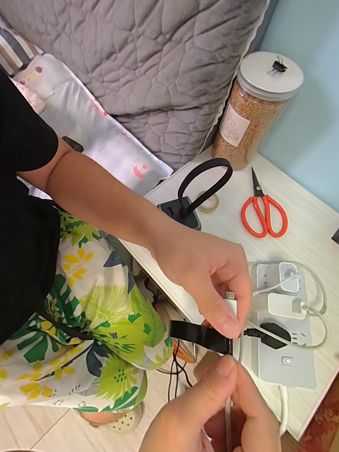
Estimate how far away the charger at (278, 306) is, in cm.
28.5
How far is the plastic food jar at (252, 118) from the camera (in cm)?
36.6
